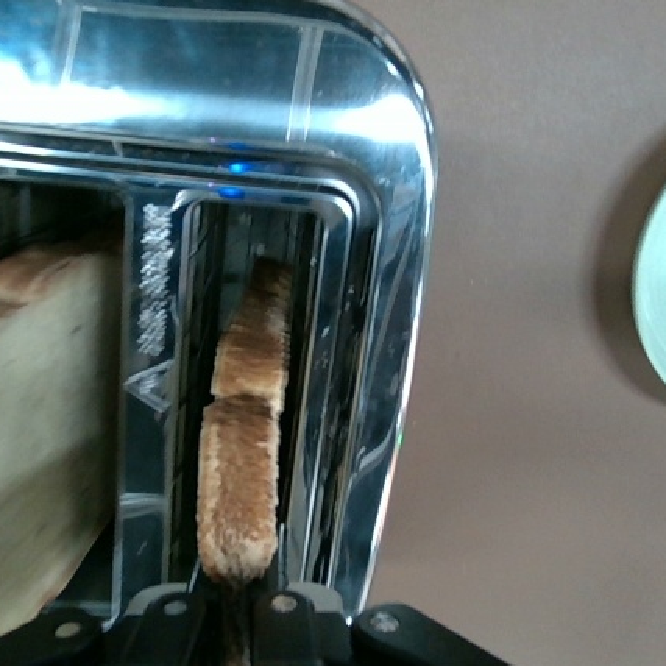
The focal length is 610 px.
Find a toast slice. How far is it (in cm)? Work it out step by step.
Pixel: (244, 465)
Endpoints: (203, 419), (278, 424)
Span in pixels = sqrt((278 - 203)**2 + (424 - 419)**2) = 75 px
Physical span ~ 1.7 cm
Depth = focal length * physical span / span in pixels = 610 * 1.7 / 75 = 13.8 cm
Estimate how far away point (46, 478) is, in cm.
16.9
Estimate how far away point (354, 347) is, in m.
0.172
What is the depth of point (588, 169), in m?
0.342
